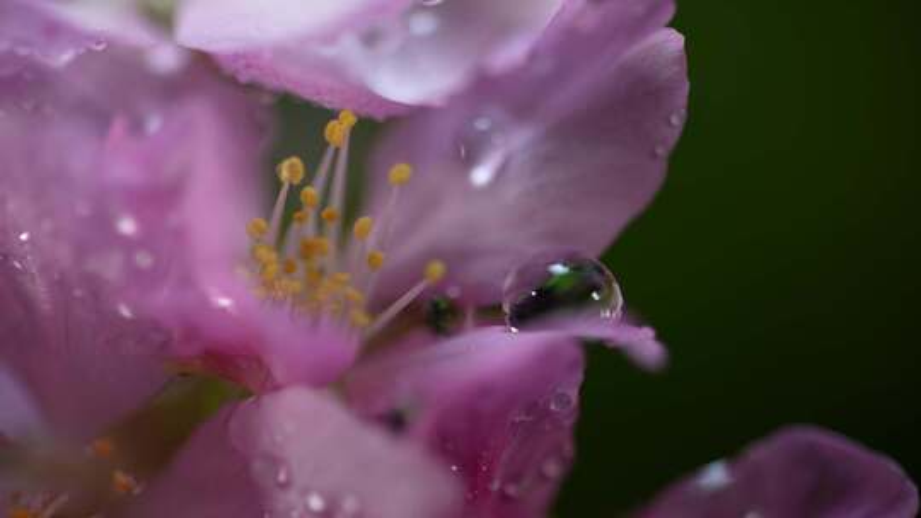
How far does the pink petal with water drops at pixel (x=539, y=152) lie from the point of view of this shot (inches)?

3.5

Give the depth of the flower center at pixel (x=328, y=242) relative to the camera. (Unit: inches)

3.6

